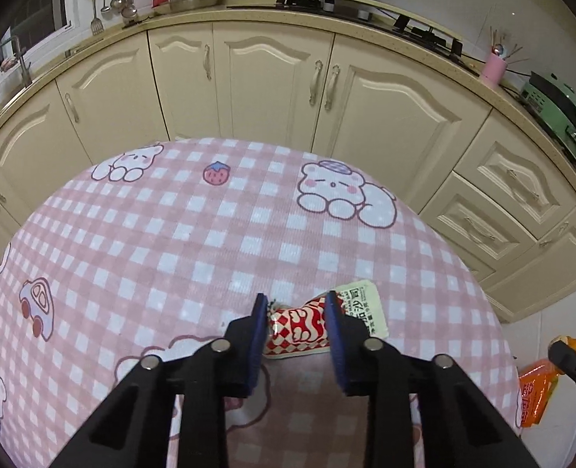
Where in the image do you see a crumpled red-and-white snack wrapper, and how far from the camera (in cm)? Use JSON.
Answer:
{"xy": [299, 327], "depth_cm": 11.1}

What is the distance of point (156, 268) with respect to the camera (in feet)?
0.433

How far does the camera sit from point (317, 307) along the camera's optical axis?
119mm

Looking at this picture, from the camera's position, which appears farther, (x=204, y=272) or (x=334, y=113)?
(x=334, y=113)

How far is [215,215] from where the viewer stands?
15.5 cm

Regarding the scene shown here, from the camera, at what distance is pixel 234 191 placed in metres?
0.167

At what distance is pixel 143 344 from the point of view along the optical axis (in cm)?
10.7

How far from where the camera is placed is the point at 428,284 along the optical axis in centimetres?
13.9

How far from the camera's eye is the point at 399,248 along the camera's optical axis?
0.152m

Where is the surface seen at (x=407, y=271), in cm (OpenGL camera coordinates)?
(8.0, -2.5, -14.4)

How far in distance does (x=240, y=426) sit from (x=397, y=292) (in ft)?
0.397

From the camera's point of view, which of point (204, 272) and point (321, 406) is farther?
point (204, 272)

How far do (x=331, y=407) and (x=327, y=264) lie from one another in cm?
8.5

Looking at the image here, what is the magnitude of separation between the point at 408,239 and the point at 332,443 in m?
0.142

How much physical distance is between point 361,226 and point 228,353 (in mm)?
121

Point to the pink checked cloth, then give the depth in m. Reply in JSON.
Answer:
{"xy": [176, 233], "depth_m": 0.146}

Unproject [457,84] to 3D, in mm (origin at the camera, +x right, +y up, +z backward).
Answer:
(367, 333, -343)

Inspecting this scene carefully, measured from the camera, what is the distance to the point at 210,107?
2.618 ft
